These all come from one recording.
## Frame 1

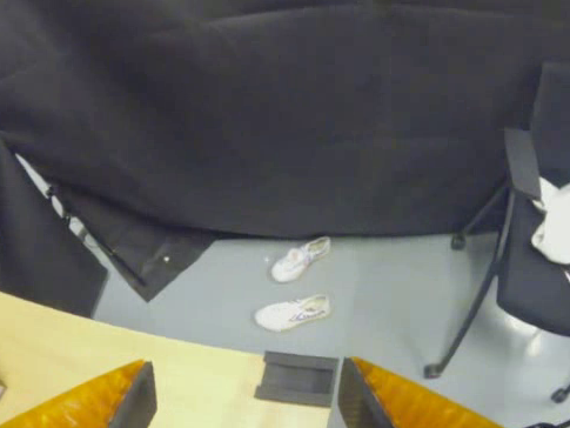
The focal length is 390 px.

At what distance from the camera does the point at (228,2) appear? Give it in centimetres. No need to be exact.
49

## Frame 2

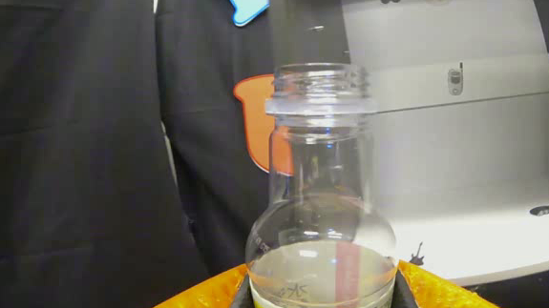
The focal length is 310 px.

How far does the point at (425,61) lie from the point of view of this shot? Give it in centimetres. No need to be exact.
43

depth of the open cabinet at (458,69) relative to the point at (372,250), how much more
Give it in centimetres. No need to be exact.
30

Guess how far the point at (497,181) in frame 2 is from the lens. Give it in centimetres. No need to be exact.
42

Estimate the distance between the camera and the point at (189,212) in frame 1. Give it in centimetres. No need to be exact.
89

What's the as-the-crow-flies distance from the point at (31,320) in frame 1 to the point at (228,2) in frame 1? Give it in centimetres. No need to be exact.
56

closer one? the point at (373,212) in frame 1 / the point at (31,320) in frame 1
point at (31,320) in frame 1

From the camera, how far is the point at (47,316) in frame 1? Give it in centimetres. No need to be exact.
32

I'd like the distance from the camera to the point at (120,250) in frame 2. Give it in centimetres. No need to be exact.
77

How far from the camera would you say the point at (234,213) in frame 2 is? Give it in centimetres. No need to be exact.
86

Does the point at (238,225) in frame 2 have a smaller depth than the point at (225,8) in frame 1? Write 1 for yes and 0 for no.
0

